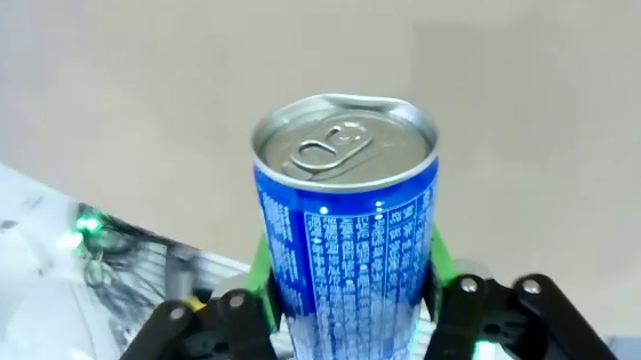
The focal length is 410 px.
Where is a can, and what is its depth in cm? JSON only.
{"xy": [346, 172], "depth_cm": 9.9}
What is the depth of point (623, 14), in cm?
23.7
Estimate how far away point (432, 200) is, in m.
0.109
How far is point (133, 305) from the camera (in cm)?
71.4
